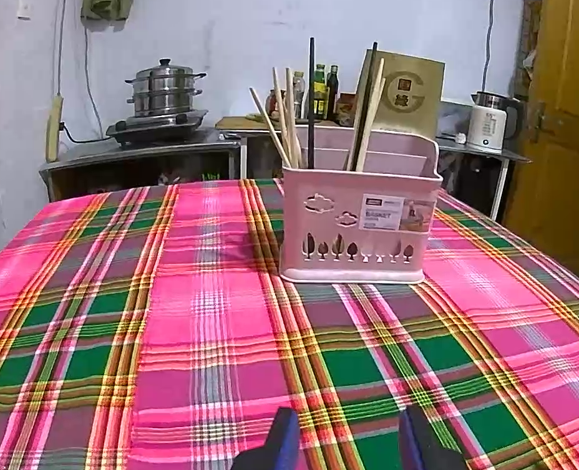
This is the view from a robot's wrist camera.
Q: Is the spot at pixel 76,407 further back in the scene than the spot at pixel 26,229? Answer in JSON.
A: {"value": false}
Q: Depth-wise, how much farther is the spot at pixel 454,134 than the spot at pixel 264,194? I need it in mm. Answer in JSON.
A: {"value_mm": 890}
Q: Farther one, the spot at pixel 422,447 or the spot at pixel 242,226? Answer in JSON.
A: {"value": "spot at pixel 242,226"}
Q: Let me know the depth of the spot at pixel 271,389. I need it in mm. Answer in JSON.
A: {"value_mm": 236}
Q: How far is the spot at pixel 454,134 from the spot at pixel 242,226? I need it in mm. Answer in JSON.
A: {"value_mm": 1355}
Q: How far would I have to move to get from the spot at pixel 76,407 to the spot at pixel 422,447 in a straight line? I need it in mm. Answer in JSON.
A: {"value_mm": 230}
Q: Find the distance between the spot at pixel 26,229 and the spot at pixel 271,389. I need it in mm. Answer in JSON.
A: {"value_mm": 531}
